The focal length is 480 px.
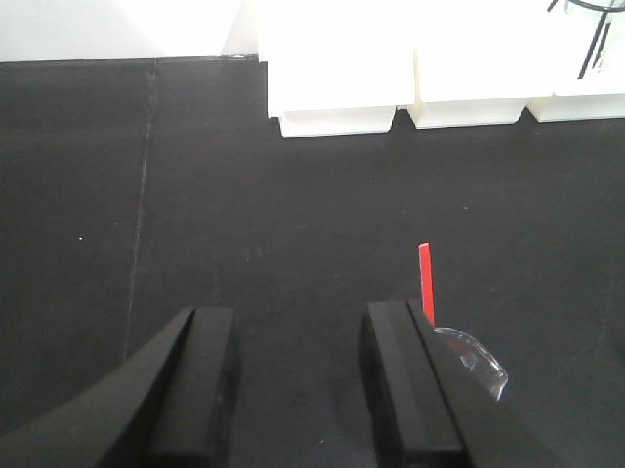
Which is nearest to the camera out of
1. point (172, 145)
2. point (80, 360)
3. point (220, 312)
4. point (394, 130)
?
point (220, 312)

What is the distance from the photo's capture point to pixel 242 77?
0.65 m

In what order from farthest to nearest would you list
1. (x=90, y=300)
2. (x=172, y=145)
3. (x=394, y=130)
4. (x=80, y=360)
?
(x=394, y=130) > (x=172, y=145) > (x=90, y=300) > (x=80, y=360)

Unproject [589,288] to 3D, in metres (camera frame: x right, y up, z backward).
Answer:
(0.251, -0.065, -0.422)

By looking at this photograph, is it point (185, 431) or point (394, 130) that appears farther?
point (394, 130)

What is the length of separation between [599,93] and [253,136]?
395 mm

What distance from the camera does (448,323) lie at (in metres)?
0.39

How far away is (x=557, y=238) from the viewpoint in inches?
18.19

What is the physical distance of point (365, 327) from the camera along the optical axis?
0.12 meters

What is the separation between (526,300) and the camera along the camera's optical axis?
0.41 m

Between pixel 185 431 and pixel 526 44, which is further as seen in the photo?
pixel 526 44

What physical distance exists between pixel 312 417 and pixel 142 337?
141 mm

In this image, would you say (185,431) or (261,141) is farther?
(261,141)

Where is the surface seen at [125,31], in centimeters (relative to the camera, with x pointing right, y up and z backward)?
(-23.2, 24.3, -65.0)

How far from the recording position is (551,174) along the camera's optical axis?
0.53m

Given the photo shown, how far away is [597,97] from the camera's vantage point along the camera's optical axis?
0.57 meters

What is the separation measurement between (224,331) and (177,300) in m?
0.31

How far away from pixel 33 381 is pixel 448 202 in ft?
1.28

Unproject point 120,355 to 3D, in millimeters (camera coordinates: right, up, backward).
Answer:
(-132, -105, -360)

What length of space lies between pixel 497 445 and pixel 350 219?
1.313ft

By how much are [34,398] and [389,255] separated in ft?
0.97

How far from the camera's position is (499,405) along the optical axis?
0.08m

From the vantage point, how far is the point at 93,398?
77mm
